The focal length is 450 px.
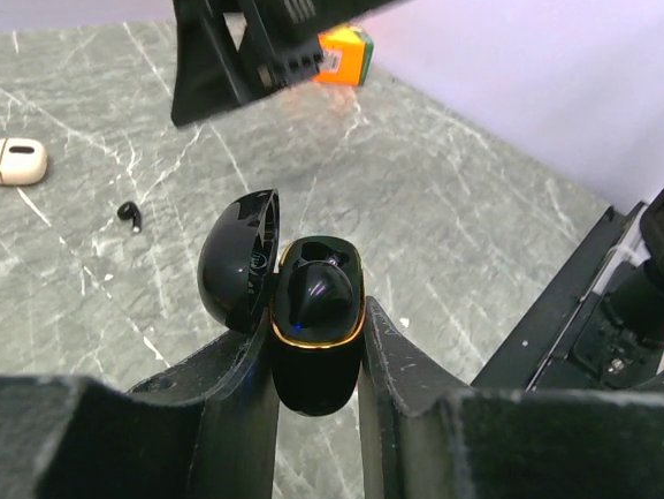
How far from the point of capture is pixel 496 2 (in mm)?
666

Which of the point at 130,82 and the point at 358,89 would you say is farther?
the point at 358,89

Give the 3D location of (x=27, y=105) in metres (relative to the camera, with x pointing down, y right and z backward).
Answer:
(-0.156, -0.330, -0.490)

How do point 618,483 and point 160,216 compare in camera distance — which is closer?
point 618,483

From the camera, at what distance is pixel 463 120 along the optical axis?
718mm

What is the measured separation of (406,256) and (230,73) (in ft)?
0.821

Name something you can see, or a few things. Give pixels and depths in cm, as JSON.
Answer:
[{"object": "charging case", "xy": [317, 317], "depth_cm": 10.5}]

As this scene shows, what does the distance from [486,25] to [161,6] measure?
1.698 ft

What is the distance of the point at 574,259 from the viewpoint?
521mm

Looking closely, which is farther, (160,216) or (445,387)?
(160,216)

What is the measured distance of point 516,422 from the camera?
1.27 inches

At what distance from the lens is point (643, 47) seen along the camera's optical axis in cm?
56.9

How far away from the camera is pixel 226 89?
0.939 ft

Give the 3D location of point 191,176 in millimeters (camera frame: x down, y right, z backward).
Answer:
(-75, -144, -467)

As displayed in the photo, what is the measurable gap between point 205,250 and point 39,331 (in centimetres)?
28.0

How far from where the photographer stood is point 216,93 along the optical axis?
11.59 inches

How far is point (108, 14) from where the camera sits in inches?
26.63

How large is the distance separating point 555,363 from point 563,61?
46.7cm
